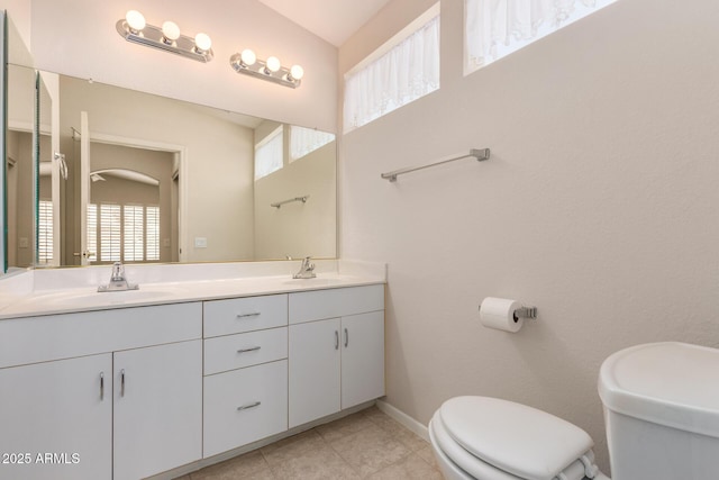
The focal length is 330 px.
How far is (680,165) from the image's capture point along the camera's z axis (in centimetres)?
94

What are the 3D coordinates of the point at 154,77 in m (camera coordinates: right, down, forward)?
(-1.12, -0.89, 1.81)

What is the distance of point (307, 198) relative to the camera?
235 centimetres

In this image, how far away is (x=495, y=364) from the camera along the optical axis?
1410mm

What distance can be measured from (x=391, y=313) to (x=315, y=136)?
1.36 metres

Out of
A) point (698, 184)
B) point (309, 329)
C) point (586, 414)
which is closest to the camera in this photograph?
point (698, 184)

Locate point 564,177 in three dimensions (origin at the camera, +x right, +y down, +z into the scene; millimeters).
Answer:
(735, -226, 1185)

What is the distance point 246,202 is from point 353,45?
1.32m

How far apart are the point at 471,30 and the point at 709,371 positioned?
152 centimetres

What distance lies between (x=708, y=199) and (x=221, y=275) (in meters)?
2.12

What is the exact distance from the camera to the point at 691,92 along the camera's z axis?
92 centimetres

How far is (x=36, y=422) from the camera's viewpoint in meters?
1.11

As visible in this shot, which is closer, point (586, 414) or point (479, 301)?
point (586, 414)

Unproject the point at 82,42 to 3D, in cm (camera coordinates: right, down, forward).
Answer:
(-136, -97, 163)

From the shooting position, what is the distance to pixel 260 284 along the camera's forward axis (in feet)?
5.95

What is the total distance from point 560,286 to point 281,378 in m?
1.29

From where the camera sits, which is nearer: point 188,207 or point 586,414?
point 586,414

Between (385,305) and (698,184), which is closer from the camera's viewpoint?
(698,184)

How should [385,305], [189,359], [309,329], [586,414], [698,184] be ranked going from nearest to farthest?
[698,184] → [586,414] → [189,359] → [309,329] → [385,305]

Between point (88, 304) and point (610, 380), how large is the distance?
5.52 ft

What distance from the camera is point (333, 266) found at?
2.41m

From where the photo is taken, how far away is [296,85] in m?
2.23

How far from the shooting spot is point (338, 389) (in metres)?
1.81
